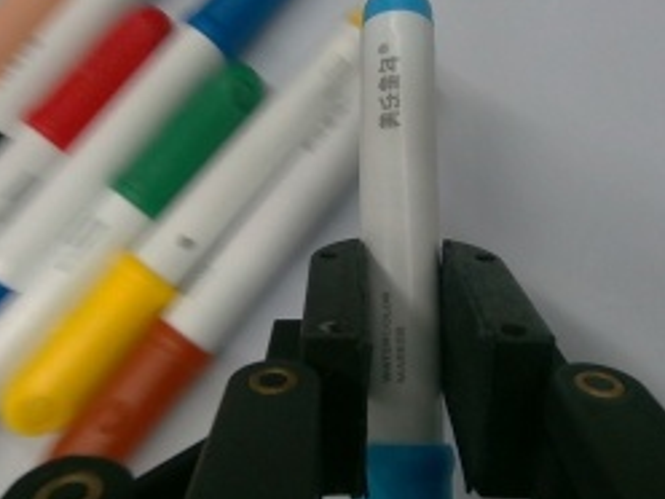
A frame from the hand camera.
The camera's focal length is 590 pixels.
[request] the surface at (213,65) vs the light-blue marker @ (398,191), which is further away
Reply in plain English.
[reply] Of the surface at (213,65) and the light-blue marker @ (398,191), the more distant from the viewpoint is the surface at (213,65).
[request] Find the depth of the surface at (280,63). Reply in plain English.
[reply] From the lens, the surface at (280,63) is about 169 mm away.
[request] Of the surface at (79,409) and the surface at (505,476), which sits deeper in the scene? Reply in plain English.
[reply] Of the pair the surface at (79,409) and the surface at (505,476), the one farther out is the surface at (79,409).
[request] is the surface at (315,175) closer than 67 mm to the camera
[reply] No.
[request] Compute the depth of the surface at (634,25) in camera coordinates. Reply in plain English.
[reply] From the lens, the surface at (634,25) is about 163 mm away.
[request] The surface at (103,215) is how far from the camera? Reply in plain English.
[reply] The surface at (103,215) sits 144 mm from the camera.
